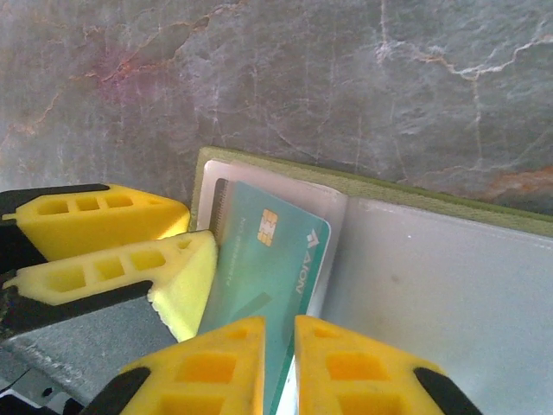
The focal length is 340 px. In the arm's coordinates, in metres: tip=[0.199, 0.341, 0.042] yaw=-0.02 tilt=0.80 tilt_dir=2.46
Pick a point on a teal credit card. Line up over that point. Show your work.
Teal credit card: at (273, 241)
Going straight down, the gripper lands at: (318, 314)
Gap right in the picture ≈ -0.012 m
Gap up in the picture ≈ 0.023 m
Picture right, in the arm's axes = (cos(yaw), sin(yaw)) = (cos(-0.02), sin(-0.02)) = (1.000, -0.020)
Picture up, in the arm's axes = (-sin(yaw), cos(yaw)) = (0.020, 1.000)
Move = gap right × picture right + gap up × picture up = -0.012 × (1.000, -0.020) + 0.023 × (0.020, 1.000) = (-0.012, 0.023) m
Goal = tip + move = (0.199, 0.341) + (-0.012, 0.023) = (0.187, 0.364) m
Distance to move = √((-0.012)² + 0.023²) = 0.026 m
Lined up before moving (within 0.02 m)? 0.026 ≥ 0.02, so no
